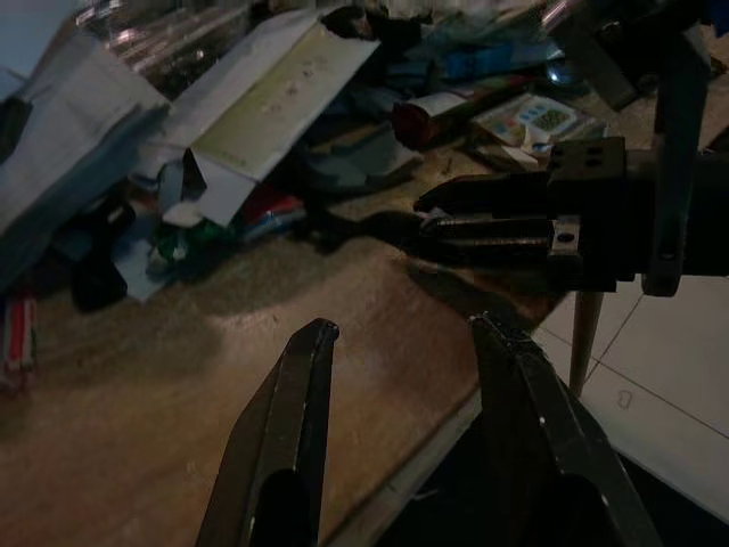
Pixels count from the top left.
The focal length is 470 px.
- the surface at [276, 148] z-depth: 241 mm
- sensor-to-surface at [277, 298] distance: 230 mm
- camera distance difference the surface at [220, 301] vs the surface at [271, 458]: 158 mm
